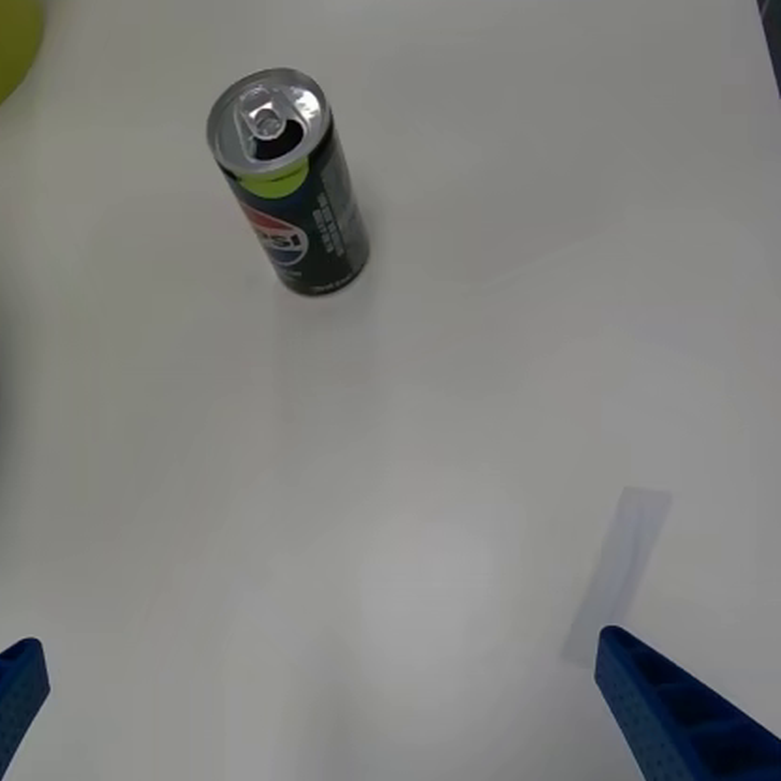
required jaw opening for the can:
48 millimetres
